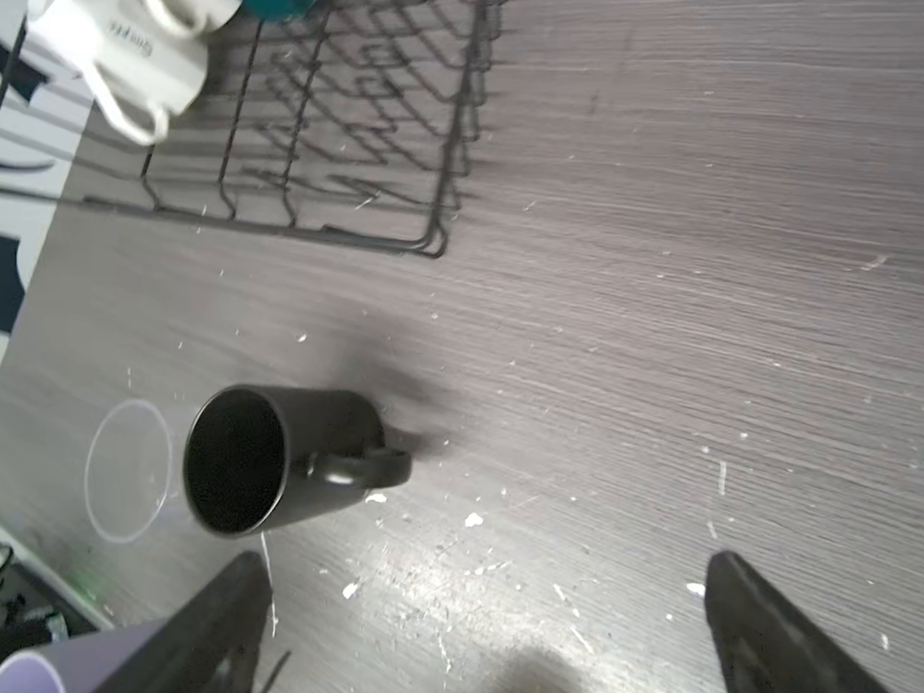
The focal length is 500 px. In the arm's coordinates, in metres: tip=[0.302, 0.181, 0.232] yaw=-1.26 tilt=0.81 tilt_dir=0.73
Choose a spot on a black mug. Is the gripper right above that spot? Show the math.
Black mug: at (271, 458)
Spot straight below the gripper: (654, 483)
Offset right in the picture ≈ -0.252 m
Offset up in the picture ≈ 0.008 m
Picture right, in the arm's axes = (cos(yaw), sin(yaw)) = (cos(-1.26), sin(-1.26)) = (0.306, -0.952)
Picture up, in the arm's axes = (-sin(yaw), cos(yaw)) = (0.952, 0.306)
Move = offset right × picture right + offset up × picture up = -0.252 × (0.306, -0.952) + 0.008 × (0.952, 0.306) = (-0.069, 0.242) m
Goal = tip + move = (0.302, 0.181) + (-0.069, 0.242) = (0.233, 0.423) m
Distance to move = √((-0.069)² + 0.242²) = 0.252 m
Lined up (within 0.02 m)? 0.252 ≥ 0.02, so no
